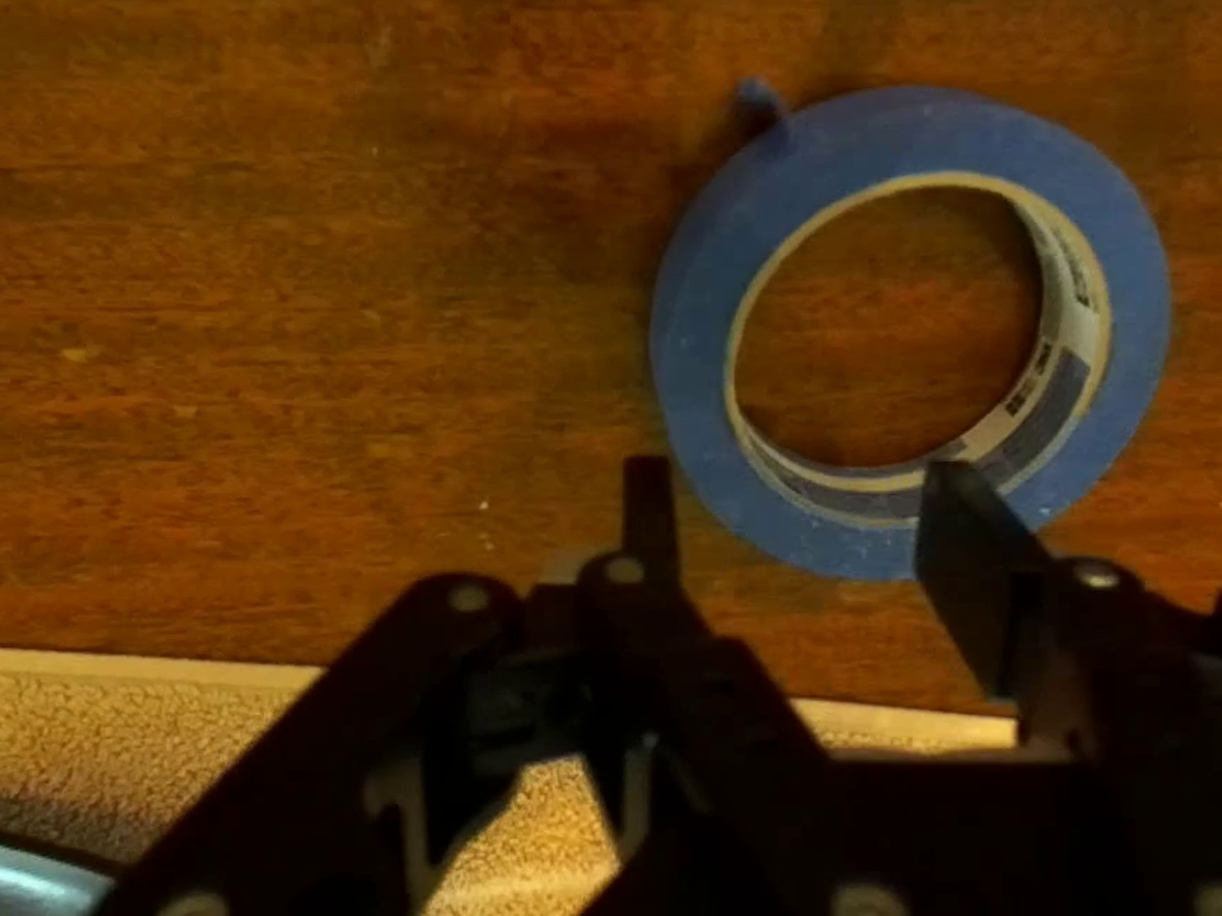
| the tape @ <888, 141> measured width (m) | 0.114 |
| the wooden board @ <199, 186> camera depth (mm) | 213 |
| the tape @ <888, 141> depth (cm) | 19.8 |
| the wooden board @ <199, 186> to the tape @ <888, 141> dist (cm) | 14.0 |
